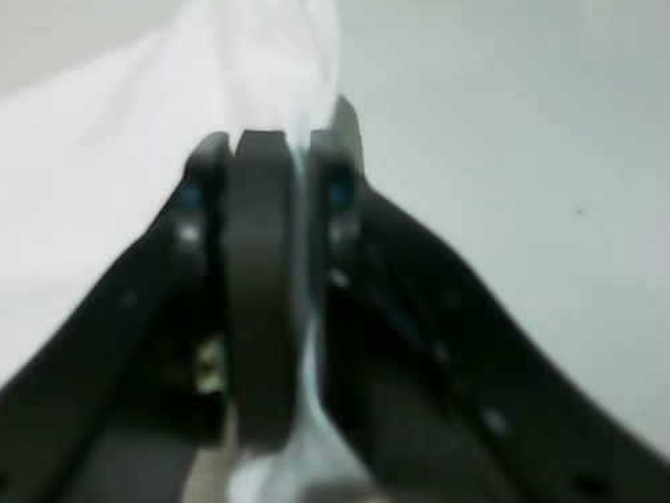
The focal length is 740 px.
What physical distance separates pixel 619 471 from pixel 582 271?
0.322 ft

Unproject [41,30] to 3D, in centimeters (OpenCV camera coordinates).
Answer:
(-6.9, -5.2, 17.2)

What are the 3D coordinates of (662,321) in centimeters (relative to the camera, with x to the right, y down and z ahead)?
(6.7, 1.4, 15.1)

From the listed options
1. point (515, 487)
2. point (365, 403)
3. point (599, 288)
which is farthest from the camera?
point (599, 288)

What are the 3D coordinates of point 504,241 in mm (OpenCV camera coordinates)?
(36, -2, 156)

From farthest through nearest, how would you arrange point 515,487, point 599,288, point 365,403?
point 599,288 → point 365,403 → point 515,487

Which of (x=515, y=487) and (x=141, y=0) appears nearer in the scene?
(x=515, y=487)

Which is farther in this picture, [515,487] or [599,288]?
[599,288]

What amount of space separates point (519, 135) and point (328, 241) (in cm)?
8.3

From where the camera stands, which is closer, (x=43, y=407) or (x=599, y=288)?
(x=43, y=407)

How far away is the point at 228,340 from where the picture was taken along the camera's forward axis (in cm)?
9.9

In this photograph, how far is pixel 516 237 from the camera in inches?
6.16

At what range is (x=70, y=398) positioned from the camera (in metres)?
0.070

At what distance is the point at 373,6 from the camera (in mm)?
172

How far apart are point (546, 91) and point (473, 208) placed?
0.109 feet

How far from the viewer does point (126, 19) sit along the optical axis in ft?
0.565

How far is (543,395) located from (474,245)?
0.288 feet

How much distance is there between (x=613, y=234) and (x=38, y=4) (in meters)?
0.142

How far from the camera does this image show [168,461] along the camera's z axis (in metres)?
0.088

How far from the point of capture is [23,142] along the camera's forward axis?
15.2 centimetres

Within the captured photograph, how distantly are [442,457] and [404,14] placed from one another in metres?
0.124

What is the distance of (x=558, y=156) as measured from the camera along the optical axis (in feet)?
0.530

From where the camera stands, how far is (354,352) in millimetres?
95
